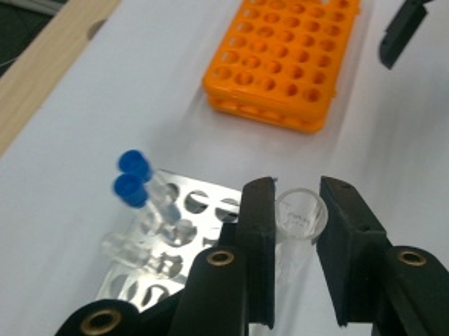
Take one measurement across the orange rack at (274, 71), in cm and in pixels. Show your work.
Physical size ~ 12.2 cm
Opposite edges: (224, 37), (339, 69)
Size in pixels = sqrt((339 - 224)**2 + (69 - 37)**2) = 119 px
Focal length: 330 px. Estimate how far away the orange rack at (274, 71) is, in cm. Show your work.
Distance from the camera = focal length * physical size / size in pixels = 330 * 12.2 / 119 = 33.8 cm
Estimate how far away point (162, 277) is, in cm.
21.6
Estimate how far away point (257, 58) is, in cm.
33.1
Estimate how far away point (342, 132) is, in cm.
34.8
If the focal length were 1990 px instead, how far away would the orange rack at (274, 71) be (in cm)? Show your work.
Distance from the camera = focal length * physical size / size in pixels = 1990 * 12.2 / 119 = 204.0 cm
